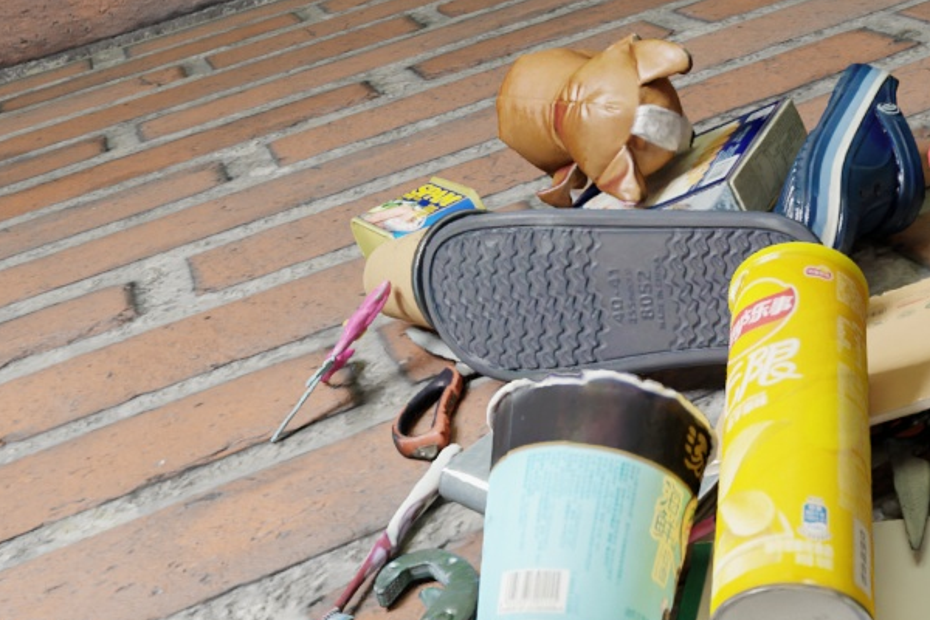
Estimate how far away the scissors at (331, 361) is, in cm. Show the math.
Edges: (386, 280), (280, 439)
Actual size parallel to the image plane ≈ 13.0 cm
Apparent size = √((386 - 280)² + (439 - 280)²) = 191 px
Focal length ≈ 1420 px
Depth = focal length · actual size / apparent size = 1420 · 13.0 / 191 = 96.6 cm
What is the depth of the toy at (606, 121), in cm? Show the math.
Edges: (498, 124), (691, 124)
Actual size parallel to the image plane ≈ 14.4 cm
Apparent size = 691 - 498 = 193 px
Depth = focal length · actual size / apparent size = 1420 · 14.4 / 193 = 105.9 cm
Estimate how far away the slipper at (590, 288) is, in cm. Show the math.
Edges: (431, 230), (814, 241)
Actual size parallel to the image plane ≈ 24.2 cm
Apparent size = √((814 - 431)² + (241 - 230)²) = 383 px
Depth = focal length · actual size / apparent size = 1420 · 24.2 / 383 = 89.7 cm
